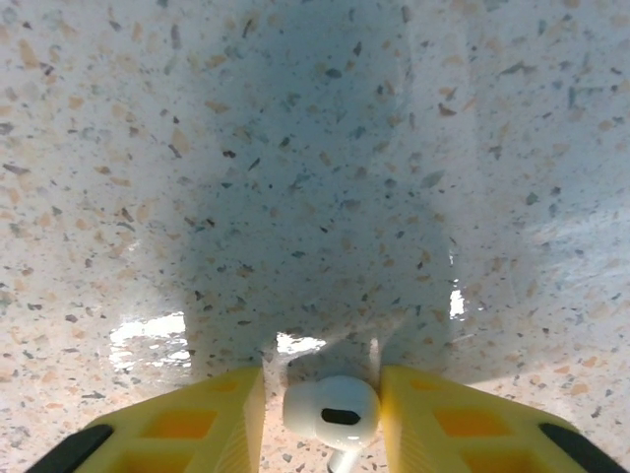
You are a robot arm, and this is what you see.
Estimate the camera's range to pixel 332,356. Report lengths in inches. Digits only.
3.5

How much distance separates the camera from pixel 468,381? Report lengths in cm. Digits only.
9.4

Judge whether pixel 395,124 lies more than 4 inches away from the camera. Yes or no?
no

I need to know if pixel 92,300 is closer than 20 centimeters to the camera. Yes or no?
yes

